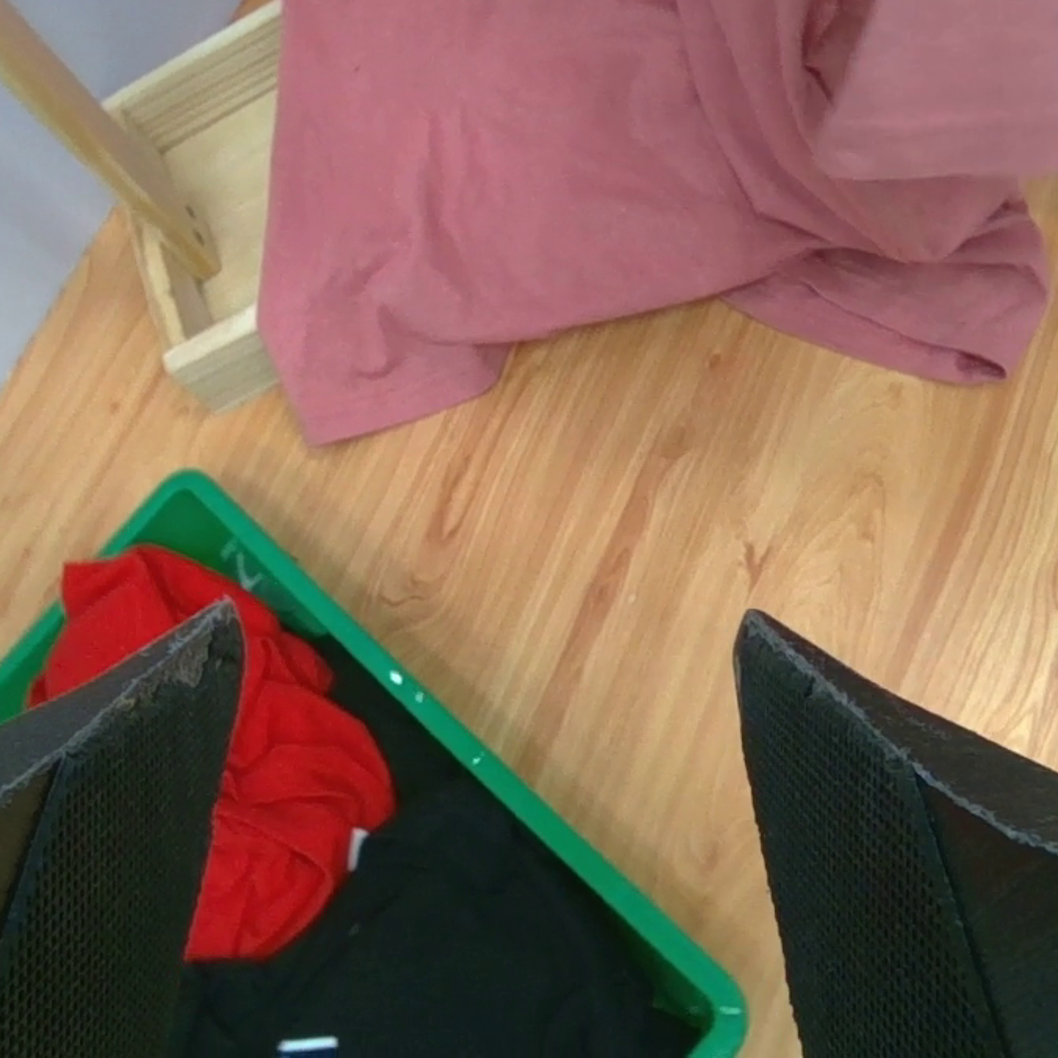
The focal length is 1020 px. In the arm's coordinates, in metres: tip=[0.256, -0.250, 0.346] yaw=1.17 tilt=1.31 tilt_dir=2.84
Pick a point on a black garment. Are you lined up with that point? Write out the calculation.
Black garment: at (459, 961)
Where the gripper would land if lowered vertically: (743, 847)
Offset right in the picture ≈ -0.115 m
Offset up in the picture ≈ -0.047 m
Picture right, in the arm's axes = (cos(yaw), sin(yaw)) = (cos(1.17), sin(1.17)) = (0.390, 0.921)
Picture up, in the arm's axes = (-sin(yaw), cos(yaw)) = (-0.921, 0.390)
Move = offset right · picture right + offset up · picture up = -0.115 · (0.390, 0.921) + (-0.047) · (-0.921, 0.390) = (-0.002, -0.124) m
New position = tip + move = (0.256, -0.250) + (-0.002, -0.124) = (0.254, -0.374) m
Length of the move = √((-0.002)² + (-0.124)²) = 0.124 m
Lined up (within 0.02 m)? 0.124 ≥ 0.02, so no
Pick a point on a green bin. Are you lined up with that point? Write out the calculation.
Green bin: at (188, 520)
Where the gripper would land if lowered vertically: (743, 847)
Offset right in the picture ≈ -0.268 m
Offset up in the picture ≈ 0.166 m
Picture right, in the arm's axes = (cos(yaw), sin(yaw)) = (cos(1.17), sin(1.17)) = (0.390, 0.921)
Picture up, in the arm's axes = (-sin(yaw), cos(yaw)) = (-0.921, 0.390)
Move = offset right · picture right + offset up · picture up = -0.268 · (0.390, 0.921) + 0.166 · (-0.921, 0.390) = (-0.257, -0.182) m
New position = tip + move = (0.256, -0.250) + (-0.257, -0.182) = (-0.001, -0.432) m
Length of the move = √((-0.257)² + (-0.182)²) = 0.315 m
Lined up (within 0.02 m)? 0.315 ≥ 0.02, so no
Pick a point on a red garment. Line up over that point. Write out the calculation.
Red garment: at (620, 121)
Where the gripper would land if lowered vertically: (743, 847)
Offset right in the picture ≈ -0.024 m
Offset up in the picture ≈ 0.355 m
Picture right, in the arm's axes = (cos(yaw), sin(yaw)) = (cos(1.17), sin(1.17)) = (0.390, 0.921)
Picture up, in the arm's axes = (-sin(yaw), cos(yaw)) = (-0.921, 0.390)
Move = offset right · picture right + offset up · picture up = -0.024 · (0.390, 0.921) + 0.355 · (-0.921, 0.390) = (-0.336, 0.116) m
New position = tip + move = (0.256, -0.250) + (-0.336, 0.116) = (-0.080, -0.134) m
Length of the move = √((-0.336)² + 0.116²) = 0.355 m
Lined up before moving (within 0.02 m)? 0.355 ≥ 0.02, so no
